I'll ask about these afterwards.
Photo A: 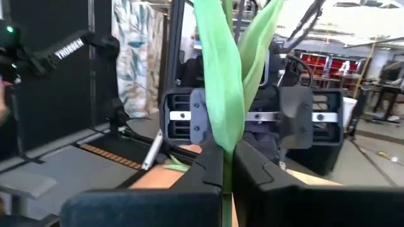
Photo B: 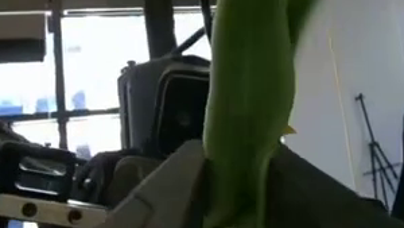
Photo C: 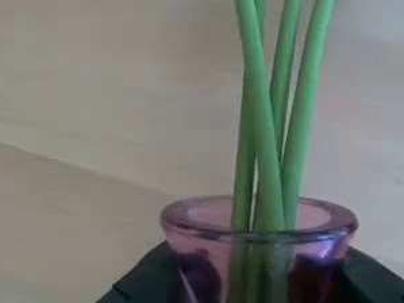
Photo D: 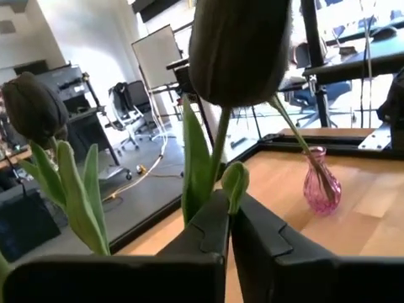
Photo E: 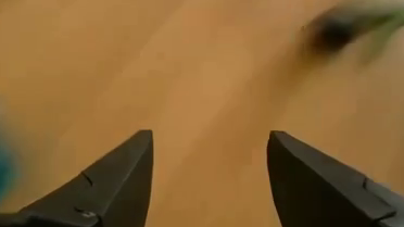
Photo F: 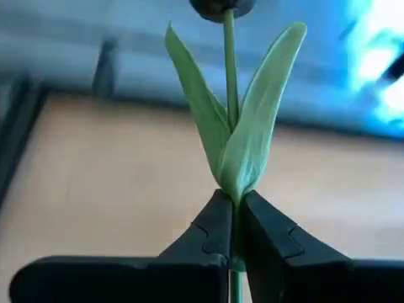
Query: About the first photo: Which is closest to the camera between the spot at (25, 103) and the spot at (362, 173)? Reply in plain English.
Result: The spot at (25, 103) is the nearer one.
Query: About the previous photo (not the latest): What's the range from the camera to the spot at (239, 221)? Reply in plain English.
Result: The spot at (239, 221) sits about 0.3 m away.
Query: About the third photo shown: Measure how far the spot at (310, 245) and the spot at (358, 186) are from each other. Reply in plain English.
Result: My estimate is 0.1 m.
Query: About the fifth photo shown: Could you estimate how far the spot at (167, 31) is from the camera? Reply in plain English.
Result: Estimated at 0.3 m.
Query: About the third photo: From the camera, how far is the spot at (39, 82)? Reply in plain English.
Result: Somewhere near 0.2 m.
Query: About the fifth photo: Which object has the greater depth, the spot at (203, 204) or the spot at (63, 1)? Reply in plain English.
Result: The spot at (63, 1) is further.
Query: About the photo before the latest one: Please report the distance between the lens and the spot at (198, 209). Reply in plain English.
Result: Its depth is about 0.3 m.
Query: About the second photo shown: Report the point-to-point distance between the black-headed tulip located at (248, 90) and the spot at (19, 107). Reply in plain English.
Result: About 3.3 m, straight-line.
